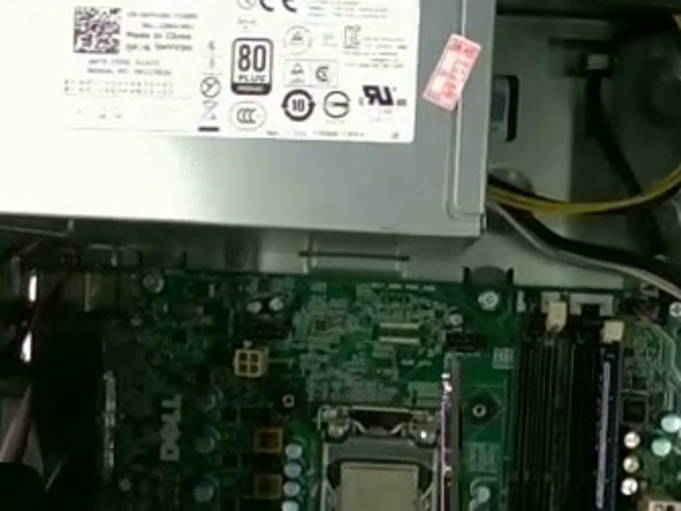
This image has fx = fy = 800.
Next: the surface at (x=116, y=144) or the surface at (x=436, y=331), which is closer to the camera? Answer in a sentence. Comparing the surface at (x=116, y=144) and the surface at (x=436, y=331), the smaller distance from the camera belongs to the surface at (x=116, y=144).
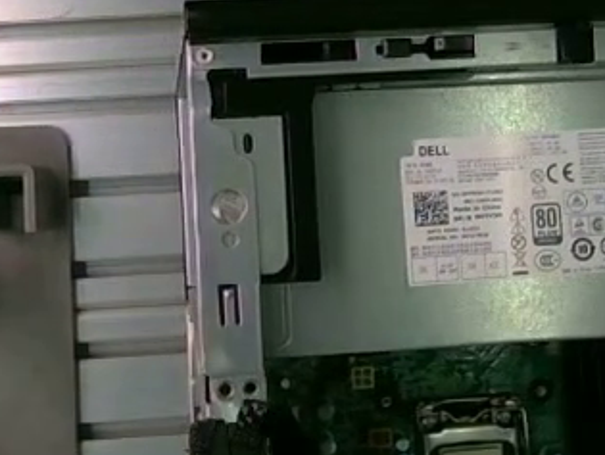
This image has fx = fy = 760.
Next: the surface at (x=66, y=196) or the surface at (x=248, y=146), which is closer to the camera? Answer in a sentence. Comparing the surface at (x=66, y=196) and the surface at (x=248, y=146), the smaller distance from the camera belongs to the surface at (x=248, y=146).
